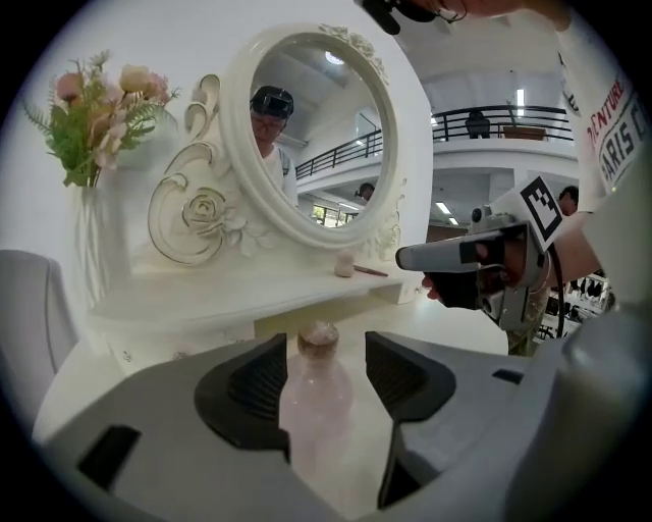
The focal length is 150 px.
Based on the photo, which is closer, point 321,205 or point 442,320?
point 442,320

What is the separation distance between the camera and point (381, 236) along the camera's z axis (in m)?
0.48

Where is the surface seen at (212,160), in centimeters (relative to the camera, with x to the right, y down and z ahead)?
(-16.8, -14.7, 17.2)

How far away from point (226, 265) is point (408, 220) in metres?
0.63

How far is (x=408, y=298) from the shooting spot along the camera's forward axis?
1.416ft

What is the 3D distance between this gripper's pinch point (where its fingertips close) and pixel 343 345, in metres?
0.17

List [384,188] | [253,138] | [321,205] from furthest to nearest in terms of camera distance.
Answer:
[321,205] > [384,188] > [253,138]

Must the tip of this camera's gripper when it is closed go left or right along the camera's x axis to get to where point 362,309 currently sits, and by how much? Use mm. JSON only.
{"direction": "right", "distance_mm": 83}

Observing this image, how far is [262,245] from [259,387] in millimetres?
233

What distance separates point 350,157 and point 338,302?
4219 millimetres

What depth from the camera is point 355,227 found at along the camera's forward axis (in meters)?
0.39

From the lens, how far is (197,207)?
17.2cm

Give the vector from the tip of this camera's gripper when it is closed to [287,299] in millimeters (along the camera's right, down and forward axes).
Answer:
(-57, -4, 77)

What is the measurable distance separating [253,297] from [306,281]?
0.10 m

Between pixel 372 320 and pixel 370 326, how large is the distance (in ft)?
0.09

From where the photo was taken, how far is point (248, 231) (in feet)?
0.79

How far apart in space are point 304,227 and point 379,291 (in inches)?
12.56

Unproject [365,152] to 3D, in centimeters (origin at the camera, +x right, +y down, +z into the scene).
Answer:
(94.4, -266.2, 328.5)

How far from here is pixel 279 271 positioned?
28.9cm

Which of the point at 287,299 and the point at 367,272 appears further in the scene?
the point at 367,272

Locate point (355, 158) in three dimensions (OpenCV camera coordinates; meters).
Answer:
(0.713, -2.581, 3.456)

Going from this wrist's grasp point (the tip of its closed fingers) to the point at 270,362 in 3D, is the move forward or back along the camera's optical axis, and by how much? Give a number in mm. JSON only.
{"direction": "back", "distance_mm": 39}

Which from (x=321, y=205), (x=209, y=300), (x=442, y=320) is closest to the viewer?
(x=209, y=300)

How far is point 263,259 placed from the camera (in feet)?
0.88

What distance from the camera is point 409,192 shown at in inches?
21.28

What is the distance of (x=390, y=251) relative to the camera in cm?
51.2

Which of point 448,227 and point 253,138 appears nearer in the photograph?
point 253,138
